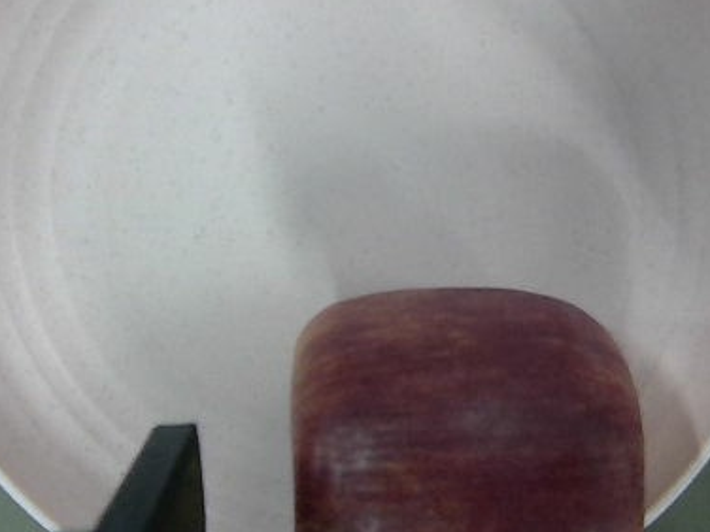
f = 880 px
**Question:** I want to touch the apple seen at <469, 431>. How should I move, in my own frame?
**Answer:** 0.000 metres to the right / 0.006 metres up / 0.008 metres back

